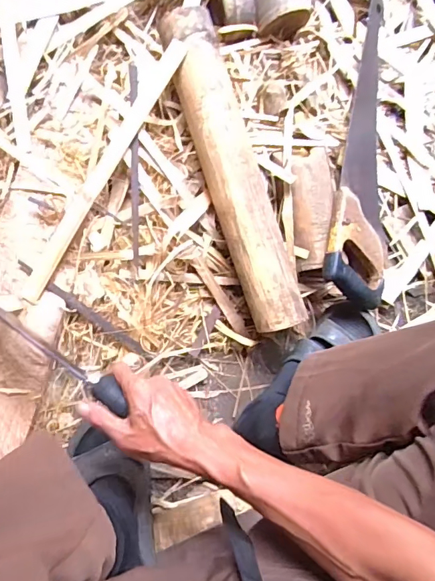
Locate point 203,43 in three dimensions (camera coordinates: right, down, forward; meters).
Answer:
(-0.018, -0.321, 0.571)

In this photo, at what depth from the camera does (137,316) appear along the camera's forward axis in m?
0.612

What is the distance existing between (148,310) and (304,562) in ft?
1.156

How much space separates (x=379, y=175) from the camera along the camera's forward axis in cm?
68.7

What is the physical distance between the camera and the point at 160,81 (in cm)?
56.8

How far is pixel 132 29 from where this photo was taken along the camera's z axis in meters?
0.657

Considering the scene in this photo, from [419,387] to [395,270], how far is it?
12.78 inches

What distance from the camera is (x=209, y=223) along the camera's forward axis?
622mm

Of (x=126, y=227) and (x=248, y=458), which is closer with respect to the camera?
(x=248, y=458)

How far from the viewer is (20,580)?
0.786ft

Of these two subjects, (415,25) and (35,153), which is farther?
(415,25)

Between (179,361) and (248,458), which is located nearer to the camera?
(248,458)

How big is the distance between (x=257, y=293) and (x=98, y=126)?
311mm

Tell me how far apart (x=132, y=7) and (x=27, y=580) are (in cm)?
70.7

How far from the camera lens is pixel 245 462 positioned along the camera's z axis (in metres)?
0.393

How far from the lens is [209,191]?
608 mm

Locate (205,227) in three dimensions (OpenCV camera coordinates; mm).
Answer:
(-16, -89, 622)

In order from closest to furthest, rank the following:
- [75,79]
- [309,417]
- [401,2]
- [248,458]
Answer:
[248,458] < [309,417] < [75,79] < [401,2]

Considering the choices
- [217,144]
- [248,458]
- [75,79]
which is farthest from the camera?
[75,79]

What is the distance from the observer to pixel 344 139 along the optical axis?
2.197 feet

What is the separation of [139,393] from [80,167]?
0.336 metres

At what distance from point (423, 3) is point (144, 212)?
58.9cm

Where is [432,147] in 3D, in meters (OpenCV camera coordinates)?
(0.352, -0.234, 0.711)
